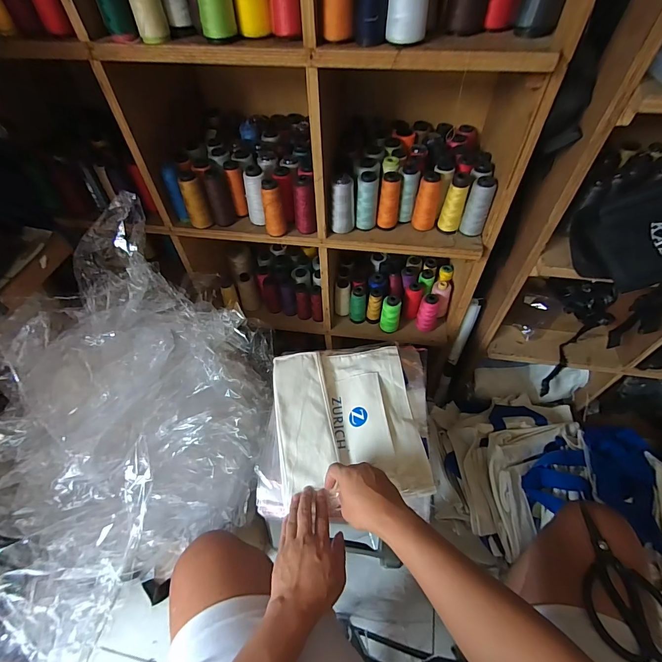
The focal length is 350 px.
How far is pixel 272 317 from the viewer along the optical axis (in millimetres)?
1040

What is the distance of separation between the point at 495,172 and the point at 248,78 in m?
0.584

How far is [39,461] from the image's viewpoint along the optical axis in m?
0.627

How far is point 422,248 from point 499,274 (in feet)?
0.861

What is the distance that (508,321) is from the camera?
1018 millimetres

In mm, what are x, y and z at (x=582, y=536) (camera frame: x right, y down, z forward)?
(346, 282, 483)

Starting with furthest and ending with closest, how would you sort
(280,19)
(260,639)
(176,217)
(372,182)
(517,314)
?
1. (517,314)
2. (176,217)
3. (372,182)
4. (280,19)
5. (260,639)

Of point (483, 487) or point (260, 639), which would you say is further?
point (483, 487)

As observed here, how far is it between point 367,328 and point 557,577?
25.46 inches

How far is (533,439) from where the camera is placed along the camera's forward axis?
881 millimetres

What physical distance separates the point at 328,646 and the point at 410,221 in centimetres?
72.1

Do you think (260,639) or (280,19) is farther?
(280,19)

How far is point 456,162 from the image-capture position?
0.728 metres

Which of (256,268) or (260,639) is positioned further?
(256,268)

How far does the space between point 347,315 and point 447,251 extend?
362 millimetres

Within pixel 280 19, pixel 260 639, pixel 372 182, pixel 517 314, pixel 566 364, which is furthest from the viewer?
pixel 517 314

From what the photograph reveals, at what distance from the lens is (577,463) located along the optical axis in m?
0.802

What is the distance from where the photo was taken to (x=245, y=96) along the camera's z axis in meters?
0.826

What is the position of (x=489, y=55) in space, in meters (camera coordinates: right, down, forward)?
(0.210, -0.363, 0.464)

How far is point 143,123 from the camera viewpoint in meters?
0.641

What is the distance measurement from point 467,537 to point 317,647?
57.0cm

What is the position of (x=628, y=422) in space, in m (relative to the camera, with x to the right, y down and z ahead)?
(0.961, 0.294, 1.136)

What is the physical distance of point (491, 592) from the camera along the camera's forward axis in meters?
0.348
